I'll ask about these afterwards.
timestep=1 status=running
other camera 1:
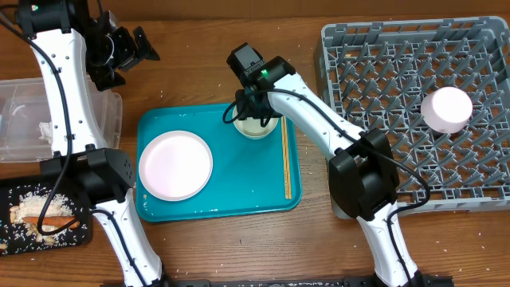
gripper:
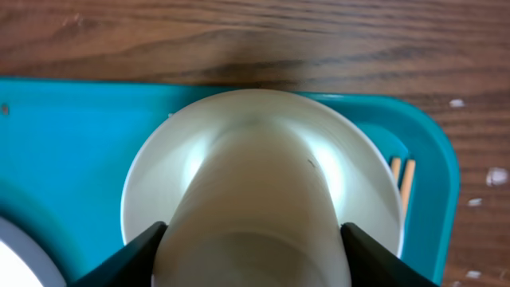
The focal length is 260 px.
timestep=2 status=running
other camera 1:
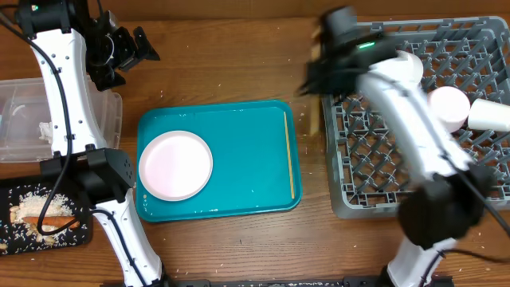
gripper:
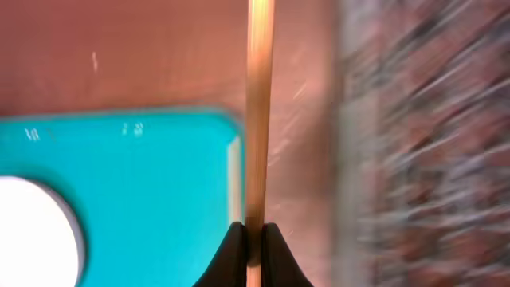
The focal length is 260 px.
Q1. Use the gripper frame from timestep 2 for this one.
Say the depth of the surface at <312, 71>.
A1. 25.8 centimetres

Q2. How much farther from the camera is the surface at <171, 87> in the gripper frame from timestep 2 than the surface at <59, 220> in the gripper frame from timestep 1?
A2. 12.2 centimetres

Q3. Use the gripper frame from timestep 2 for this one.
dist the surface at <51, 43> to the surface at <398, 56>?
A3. 40.9 centimetres

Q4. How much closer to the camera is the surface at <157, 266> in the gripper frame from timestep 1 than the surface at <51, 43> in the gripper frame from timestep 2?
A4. 26.0 centimetres

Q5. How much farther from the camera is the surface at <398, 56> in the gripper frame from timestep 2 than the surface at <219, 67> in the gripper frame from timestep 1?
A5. 9.4 centimetres

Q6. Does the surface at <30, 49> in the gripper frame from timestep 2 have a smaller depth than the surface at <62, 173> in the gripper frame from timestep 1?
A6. nope

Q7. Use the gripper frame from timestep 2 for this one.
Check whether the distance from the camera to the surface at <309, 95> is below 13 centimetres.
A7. nope

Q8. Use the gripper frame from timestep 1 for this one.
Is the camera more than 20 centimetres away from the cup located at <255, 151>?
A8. nope

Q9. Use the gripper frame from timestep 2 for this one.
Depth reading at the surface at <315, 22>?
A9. 25.3 centimetres

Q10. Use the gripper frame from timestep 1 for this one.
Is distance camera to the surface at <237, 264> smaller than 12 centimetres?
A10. yep

